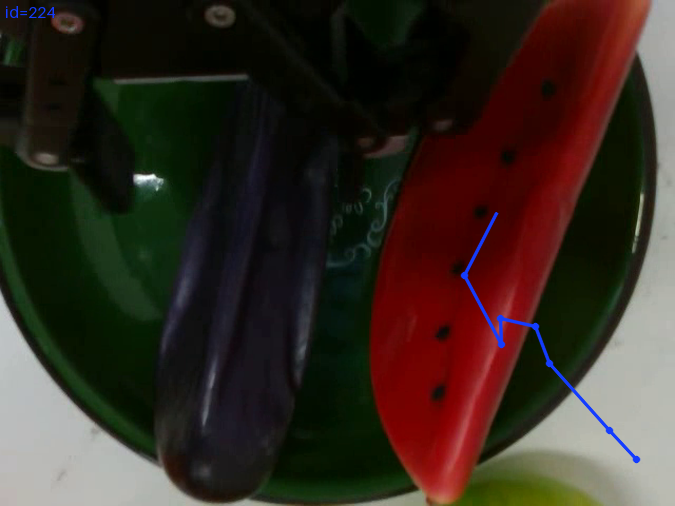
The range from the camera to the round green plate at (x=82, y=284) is 226 mm.
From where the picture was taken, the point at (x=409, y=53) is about 135 mm away.
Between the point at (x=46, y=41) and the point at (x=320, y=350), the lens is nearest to the point at (x=46, y=41).
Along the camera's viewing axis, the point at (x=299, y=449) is 228 mm out.
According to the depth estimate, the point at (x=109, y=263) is 233 mm from the camera.
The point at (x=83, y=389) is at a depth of 215 mm.
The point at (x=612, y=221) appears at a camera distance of 223 mm.
